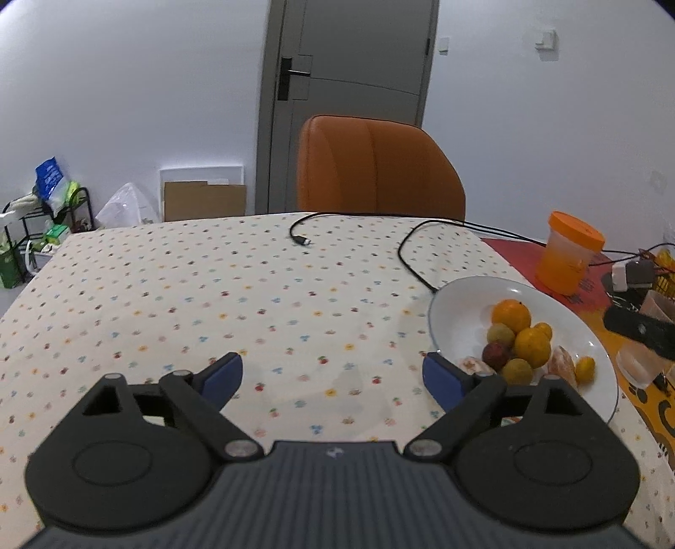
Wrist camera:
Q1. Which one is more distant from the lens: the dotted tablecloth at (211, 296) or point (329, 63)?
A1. Point (329, 63).

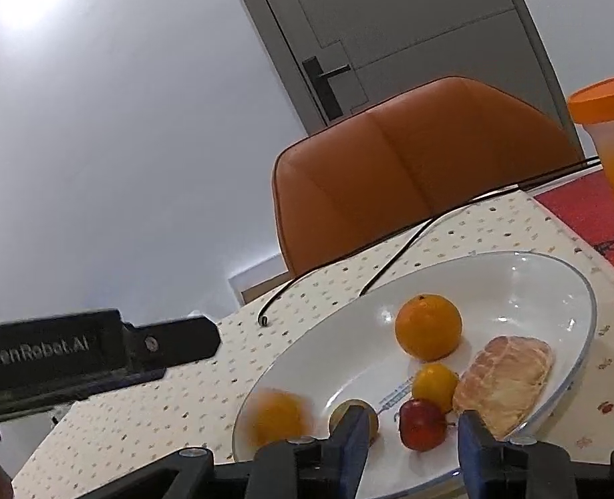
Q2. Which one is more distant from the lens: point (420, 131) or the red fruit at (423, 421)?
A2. Point (420, 131).

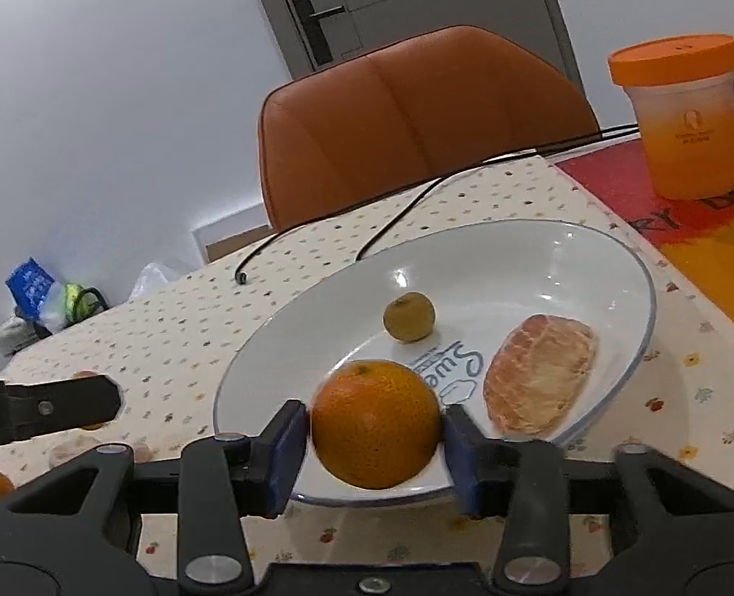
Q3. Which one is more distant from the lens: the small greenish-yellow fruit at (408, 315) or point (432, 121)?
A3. Point (432, 121).

